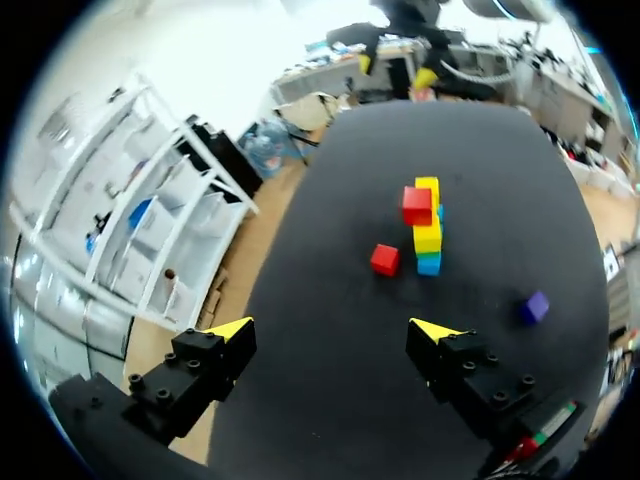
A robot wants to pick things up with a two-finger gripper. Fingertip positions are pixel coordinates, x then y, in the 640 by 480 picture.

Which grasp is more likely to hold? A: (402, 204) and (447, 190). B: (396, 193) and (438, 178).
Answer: A

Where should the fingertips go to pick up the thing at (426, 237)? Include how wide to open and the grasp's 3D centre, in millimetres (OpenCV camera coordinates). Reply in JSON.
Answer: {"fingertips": [[397, 206], [444, 207]], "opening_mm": 57, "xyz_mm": [105, -44, 226]}

